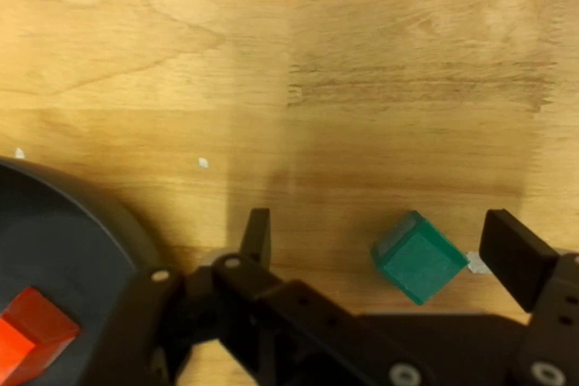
Please work out how wide the green block at column 421, row 263 is. In centimetres, please. Answer: 3.8
I want to know how far the bowl at column 64, row 236 is from the green block at column 421, row 263. In centimetres, please. Answer: 20.1
Let me know the depth of the bowl at column 64, row 236. In centimetres, please. Answer: 23.0
